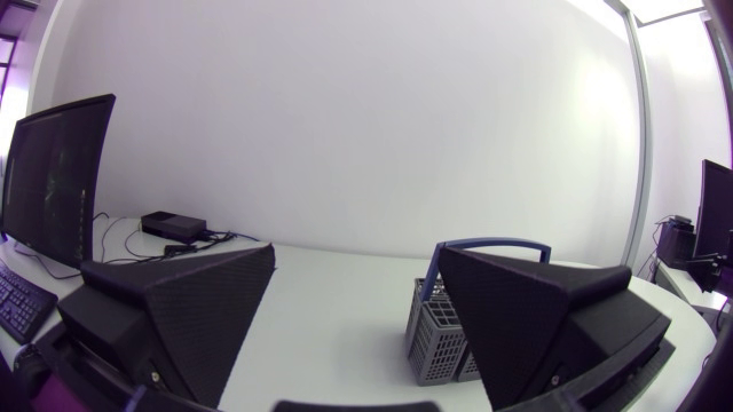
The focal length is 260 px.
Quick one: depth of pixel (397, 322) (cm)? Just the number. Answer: 45.9
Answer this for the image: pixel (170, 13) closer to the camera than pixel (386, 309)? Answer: No.
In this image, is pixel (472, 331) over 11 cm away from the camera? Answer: No.
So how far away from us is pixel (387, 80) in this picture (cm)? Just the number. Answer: 74.7
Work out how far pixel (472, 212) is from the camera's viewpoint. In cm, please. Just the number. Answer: 80.0
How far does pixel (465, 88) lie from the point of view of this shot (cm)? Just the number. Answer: 74.3
